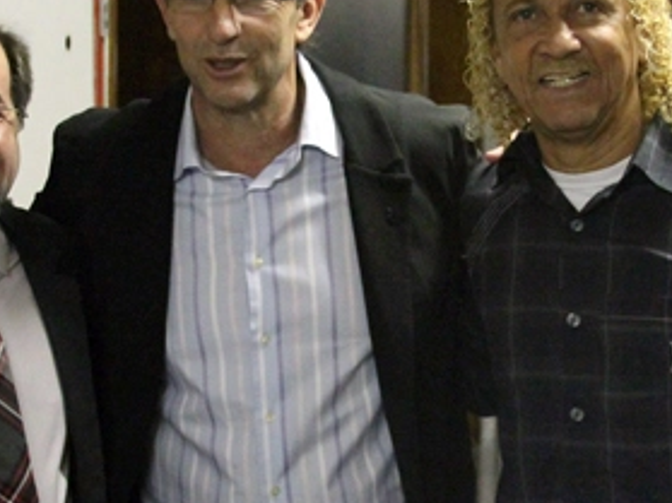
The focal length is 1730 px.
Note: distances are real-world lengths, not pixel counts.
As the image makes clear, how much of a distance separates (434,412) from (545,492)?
0.28 m

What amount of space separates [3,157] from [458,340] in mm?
670

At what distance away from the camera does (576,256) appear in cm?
218

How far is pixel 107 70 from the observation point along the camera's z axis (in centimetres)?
374

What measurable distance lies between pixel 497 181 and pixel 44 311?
0.63 m

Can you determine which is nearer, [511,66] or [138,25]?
[511,66]

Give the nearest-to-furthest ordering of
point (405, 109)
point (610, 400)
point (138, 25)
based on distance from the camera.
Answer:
point (610, 400) → point (405, 109) → point (138, 25)

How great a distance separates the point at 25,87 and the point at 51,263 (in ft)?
0.83

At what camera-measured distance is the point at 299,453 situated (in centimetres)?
233

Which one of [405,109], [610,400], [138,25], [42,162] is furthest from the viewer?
[138,25]

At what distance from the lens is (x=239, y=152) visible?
2430 mm

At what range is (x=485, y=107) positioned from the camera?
2.43m

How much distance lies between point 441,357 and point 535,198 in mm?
286

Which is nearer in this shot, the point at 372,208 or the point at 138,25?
the point at 372,208

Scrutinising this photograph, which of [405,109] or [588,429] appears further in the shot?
[405,109]

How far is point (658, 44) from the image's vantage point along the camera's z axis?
227 cm

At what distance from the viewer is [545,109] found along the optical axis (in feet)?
7.18

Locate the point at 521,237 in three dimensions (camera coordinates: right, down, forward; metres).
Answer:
(0.24, -0.02, 2.25)

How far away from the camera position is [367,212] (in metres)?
2.40

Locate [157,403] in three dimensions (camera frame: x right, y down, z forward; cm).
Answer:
(-24, 21, 240)

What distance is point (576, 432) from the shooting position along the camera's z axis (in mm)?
2144

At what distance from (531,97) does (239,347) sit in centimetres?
52

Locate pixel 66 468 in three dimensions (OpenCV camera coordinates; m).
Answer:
(-0.36, 0.29, 2.32)
